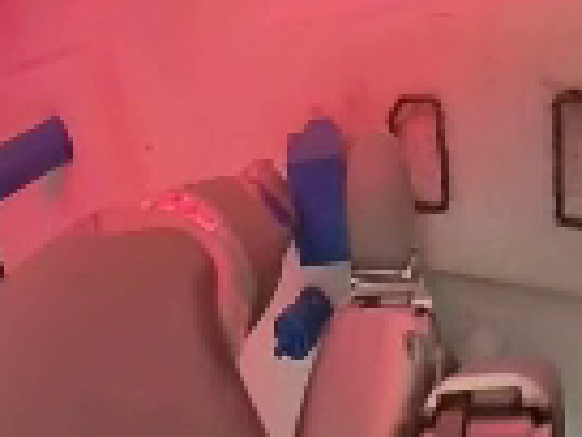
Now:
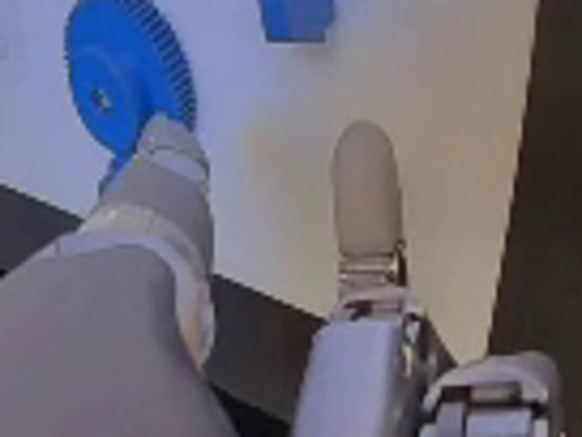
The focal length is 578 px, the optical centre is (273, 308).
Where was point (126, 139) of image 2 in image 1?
out of view
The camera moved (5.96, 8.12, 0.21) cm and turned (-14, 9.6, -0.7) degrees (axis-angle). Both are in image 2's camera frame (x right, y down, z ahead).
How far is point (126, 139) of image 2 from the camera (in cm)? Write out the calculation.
Same point in image 1: out of view, so can't triangulate
Depth by eye ≈ 20.8 cm
